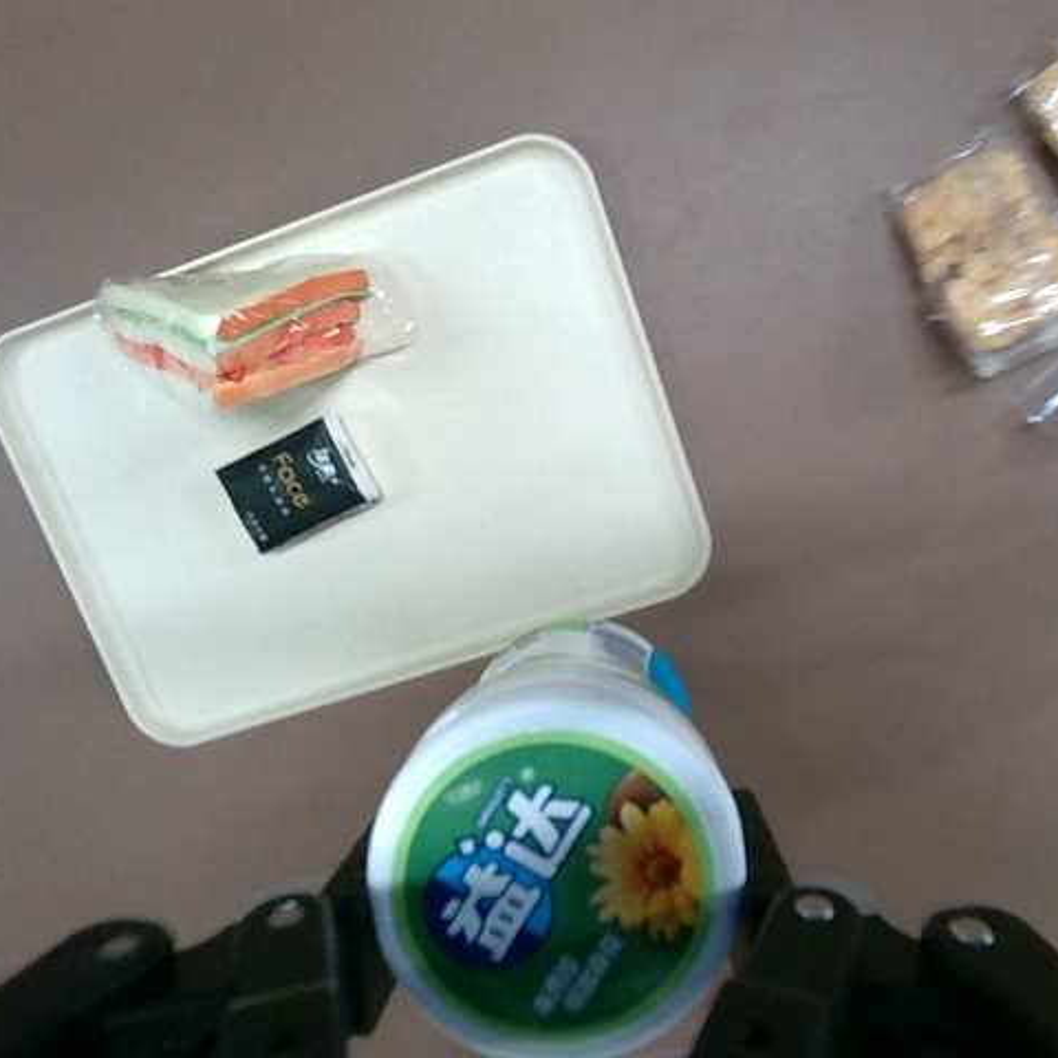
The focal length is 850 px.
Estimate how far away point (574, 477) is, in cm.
49.2
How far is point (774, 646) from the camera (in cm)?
50.5
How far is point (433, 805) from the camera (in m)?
0.12
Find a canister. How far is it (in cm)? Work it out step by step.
Pixel: (558, 887)
Opposite edges: (385, 956), (718, 766)
Size in the image = √((718 - 385)² + (956 - 766)²) = 383 px
Physical size ≈ 5.4 cm
Distance from the camera = focal length × physical size / size in the image = 850 × 5.4 / 383 = 12.0 cm
